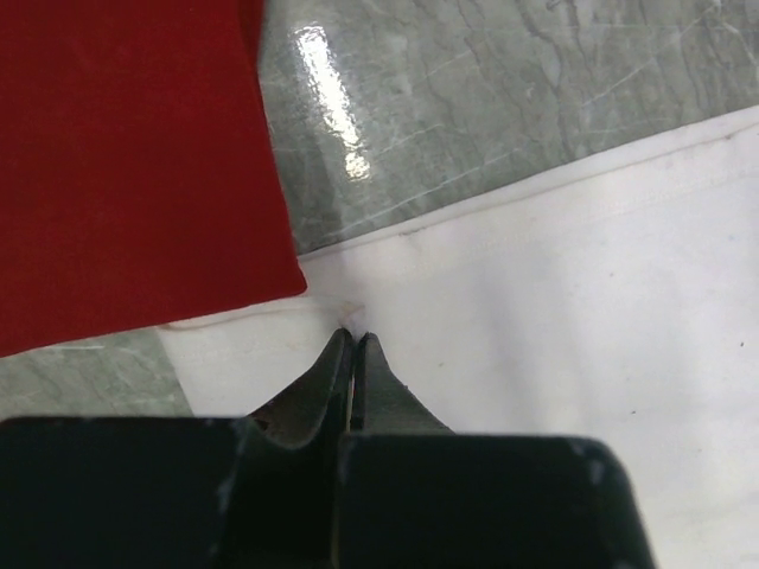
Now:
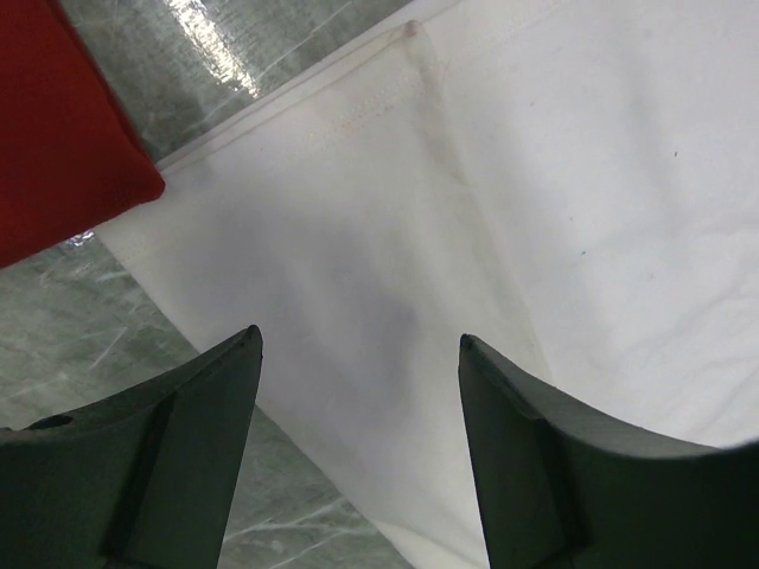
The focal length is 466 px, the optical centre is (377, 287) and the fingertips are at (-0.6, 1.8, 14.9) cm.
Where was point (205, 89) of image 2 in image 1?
[349, 209]
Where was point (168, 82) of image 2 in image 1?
[324, 199]
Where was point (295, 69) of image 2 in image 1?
[421, 209]
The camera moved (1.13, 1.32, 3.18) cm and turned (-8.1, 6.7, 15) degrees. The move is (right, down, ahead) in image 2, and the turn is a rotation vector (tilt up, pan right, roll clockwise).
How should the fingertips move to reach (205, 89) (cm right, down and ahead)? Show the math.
Match in image 1: (349, 209)
Lens distortion: small
Without the rotation = (349, 209) rotated by (8.1, -6.7, -15) degrees = (263, 156)
Disparity in y = 156 - 89 = 67 px
Pixels from centre = 156 - 287 = -131 px
Depth = (focal length × move down - pixels from centre × move ahead) / disparity = (466 × 1.32 - (-131) × 3.18) / 67 = (615.12 - (-416.58)) / 67 = 1031.7 / 67 = 15.4 cm
Right of the camera = (x - centre x) × depth / focal length = (205 - 377) × 15.4 / 466 = -5.7 cm
Down from the camera = (y - centre y) × depth / focal length = (89 - 287) × 15.4 / 466 = -6.5 cm
Offset = (right, down, depth) - fingertips = (-5.7, -6.5, 15.4) - (-0.6, 1.8, 14.9) = (-5.1, -8.3, 0.5) cm
Between the fingers? no
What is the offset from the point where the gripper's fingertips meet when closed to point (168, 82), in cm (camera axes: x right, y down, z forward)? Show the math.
Match in image 1: (324, 199)
Lens distortion: small
Without the rotation = (324, 199) rotated by (8.1, -6.7, -15) degrees = (234, 152)
Disparity in y = 152 - 82 = 70 px
Pixels from centre = 152 - 287 = -135 px
Depth = (focal length × move down - pixels from centre × move ahead) / disparity = (466 × 1.32 - (-135) × 3.18) / 70 = (615.12 - (-429.3)) / 70 = 1044.42 / 70 = 14.9 cm
Right of the camera ≈ -6.8 cm
Down from the camera ≈ -6.7 cm
Offset = (right, down, depth) - fingertips = (-6.8, -6.7, 14.9) - (-0.6, 1.8, 14.9) = (-6.2, -8.5, 0.0) cm
Between the fingers? no
